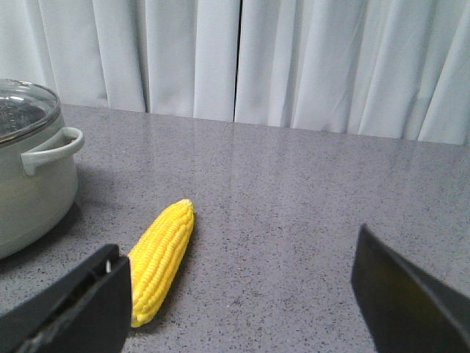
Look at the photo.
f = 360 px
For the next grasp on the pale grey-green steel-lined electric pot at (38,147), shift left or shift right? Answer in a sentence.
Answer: Measured against the claw, the pale grey-green steel-lined electric pot at (38,147) lies left.
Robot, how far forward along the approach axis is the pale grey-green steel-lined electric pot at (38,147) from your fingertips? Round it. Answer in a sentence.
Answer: In the pointing direction, the distance still to close between the jaws and the pale grey-green steel-lined electric pot at (38,147) is 25cm.
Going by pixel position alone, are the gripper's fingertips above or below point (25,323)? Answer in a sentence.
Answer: In the image, the gripper's fingertips are above point (25,323).
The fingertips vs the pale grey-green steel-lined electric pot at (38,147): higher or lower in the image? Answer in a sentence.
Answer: The fingertips are lower in the image.
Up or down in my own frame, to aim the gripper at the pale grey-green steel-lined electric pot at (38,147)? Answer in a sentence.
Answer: In the gripper frame, the vertical direction toward the pale grey-green steel-lined electric pot at (38,147) is down.
